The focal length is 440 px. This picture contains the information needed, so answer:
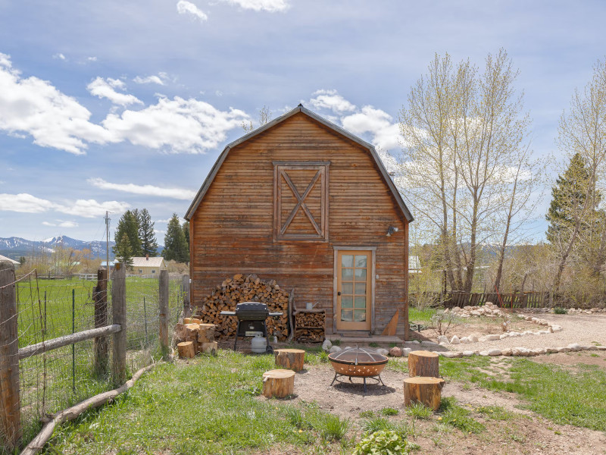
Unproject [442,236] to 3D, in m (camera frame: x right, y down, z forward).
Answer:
(6.70, 0.46, 21.33)

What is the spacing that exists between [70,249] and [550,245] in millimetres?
50153

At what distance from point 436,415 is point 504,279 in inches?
725

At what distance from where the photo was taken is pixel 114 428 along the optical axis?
473 centimetres

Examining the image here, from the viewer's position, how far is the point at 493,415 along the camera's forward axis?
5.51 metres

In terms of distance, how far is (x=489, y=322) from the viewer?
15070mm

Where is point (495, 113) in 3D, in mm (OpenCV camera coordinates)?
(9179, -5450, 21141)

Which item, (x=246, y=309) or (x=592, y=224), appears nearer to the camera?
(x=246, y=309)

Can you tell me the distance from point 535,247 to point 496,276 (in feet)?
10.3

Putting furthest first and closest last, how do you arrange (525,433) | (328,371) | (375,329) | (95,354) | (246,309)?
(375,329)
(246,309)
(328,371)
(95,354)
(525,433)

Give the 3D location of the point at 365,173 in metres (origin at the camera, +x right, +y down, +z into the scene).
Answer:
(1.68, -1.45, 11.87)

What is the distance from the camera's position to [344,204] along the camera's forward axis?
468 inches

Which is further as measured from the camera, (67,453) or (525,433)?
(525,433)

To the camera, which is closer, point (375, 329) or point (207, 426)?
point (207, 426)

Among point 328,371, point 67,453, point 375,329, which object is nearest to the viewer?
point 67,453

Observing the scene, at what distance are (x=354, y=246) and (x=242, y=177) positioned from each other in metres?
3.55

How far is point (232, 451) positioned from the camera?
430 cm

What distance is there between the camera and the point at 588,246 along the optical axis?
21.3m

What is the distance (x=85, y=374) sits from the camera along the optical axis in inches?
240

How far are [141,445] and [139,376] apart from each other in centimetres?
233

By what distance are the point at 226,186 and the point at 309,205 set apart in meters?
2.28

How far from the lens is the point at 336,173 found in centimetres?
1189

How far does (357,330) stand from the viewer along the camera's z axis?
11.8m
